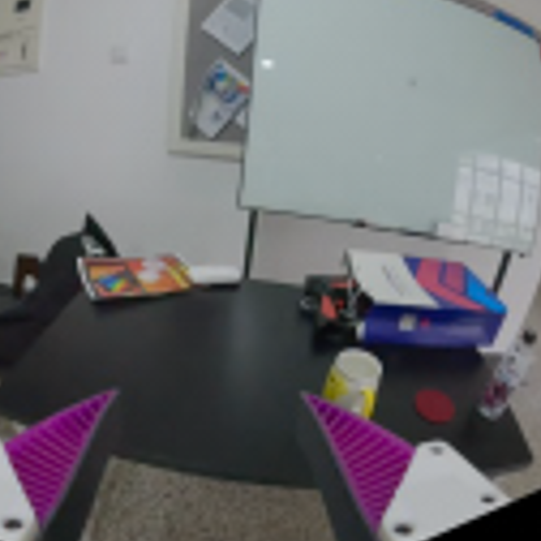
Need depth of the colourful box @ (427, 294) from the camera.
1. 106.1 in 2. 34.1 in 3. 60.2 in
2. 34.1 in
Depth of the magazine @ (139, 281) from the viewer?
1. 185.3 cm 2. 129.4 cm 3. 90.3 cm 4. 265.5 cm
3. 90.3 cm
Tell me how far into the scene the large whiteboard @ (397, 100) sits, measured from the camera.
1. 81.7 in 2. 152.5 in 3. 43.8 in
3. 43.8 in
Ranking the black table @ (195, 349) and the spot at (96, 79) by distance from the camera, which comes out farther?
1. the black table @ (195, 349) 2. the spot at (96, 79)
2. the spot at (96, 79)
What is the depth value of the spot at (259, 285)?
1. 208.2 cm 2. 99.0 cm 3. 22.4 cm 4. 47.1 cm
2. 99.0 cm
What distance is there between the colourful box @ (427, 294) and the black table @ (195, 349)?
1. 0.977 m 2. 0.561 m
2. 0.561 m
